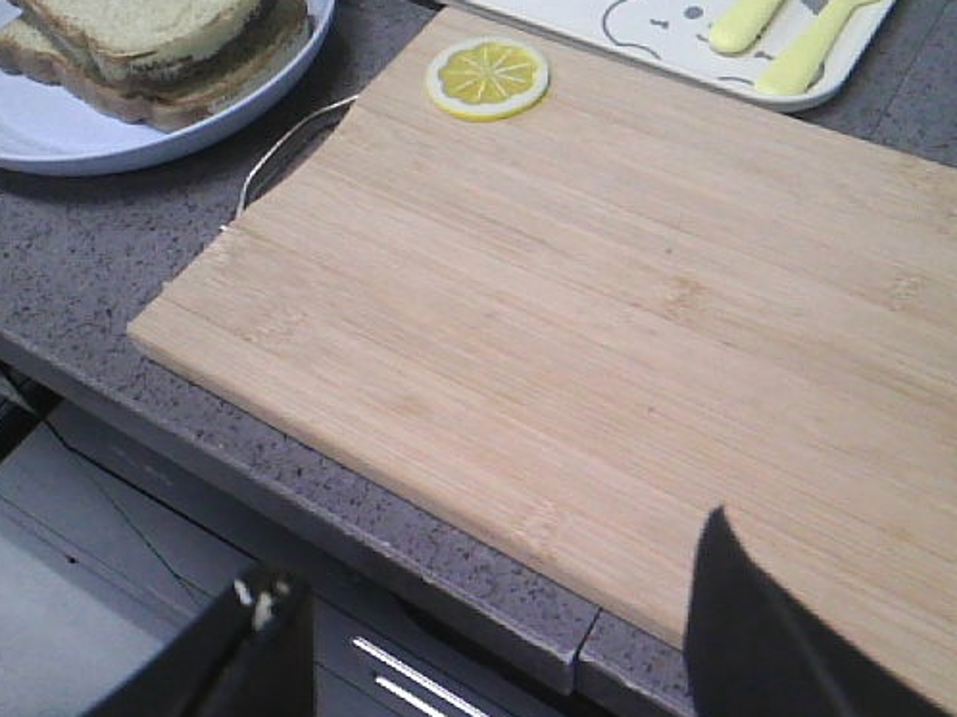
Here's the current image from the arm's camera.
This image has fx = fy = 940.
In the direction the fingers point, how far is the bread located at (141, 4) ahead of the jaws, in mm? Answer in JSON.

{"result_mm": 366}

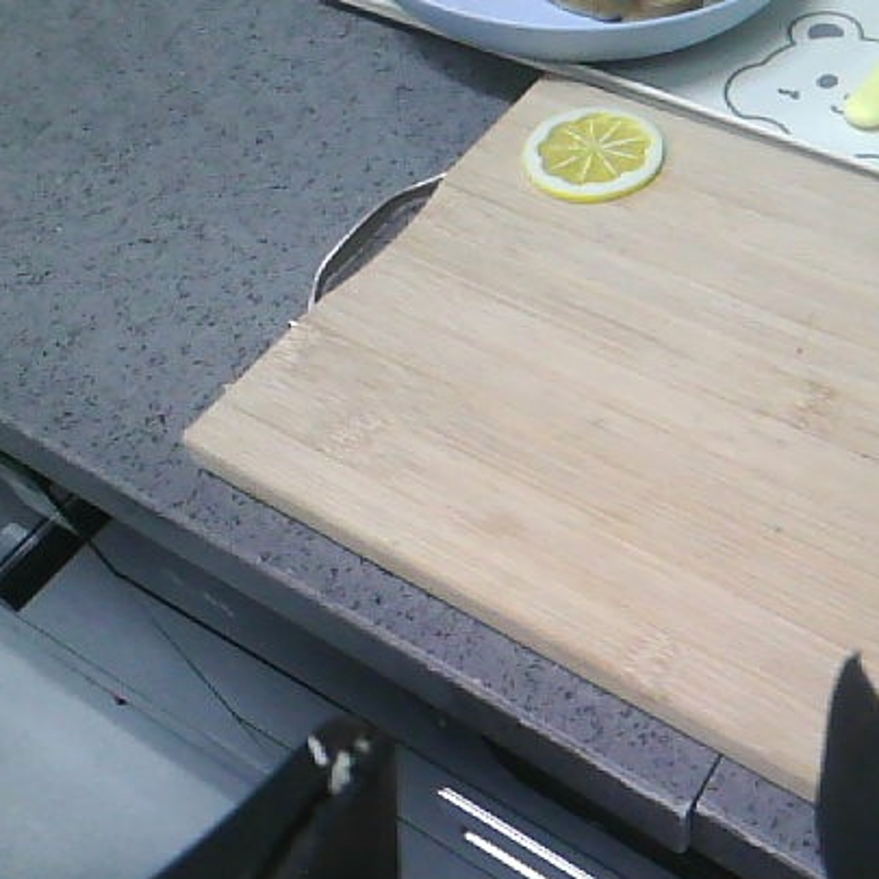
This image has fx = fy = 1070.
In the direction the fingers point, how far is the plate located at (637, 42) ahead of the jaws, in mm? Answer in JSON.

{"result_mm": 407}

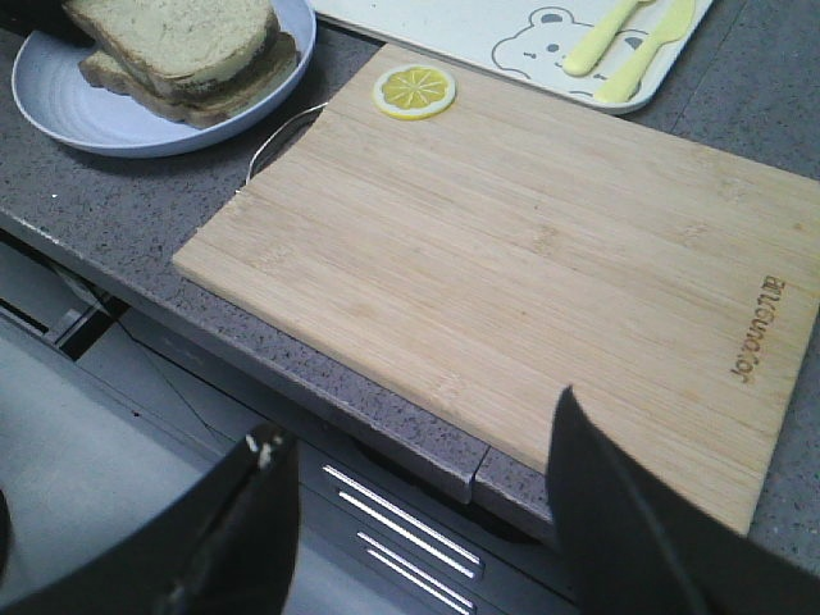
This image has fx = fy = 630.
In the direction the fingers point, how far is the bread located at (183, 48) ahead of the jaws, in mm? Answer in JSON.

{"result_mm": 360}

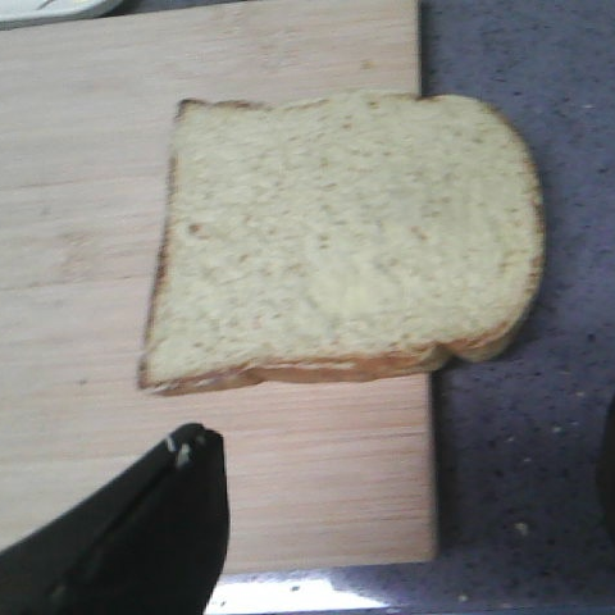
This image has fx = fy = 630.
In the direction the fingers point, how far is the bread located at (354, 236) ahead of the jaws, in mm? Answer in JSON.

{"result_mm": 127}

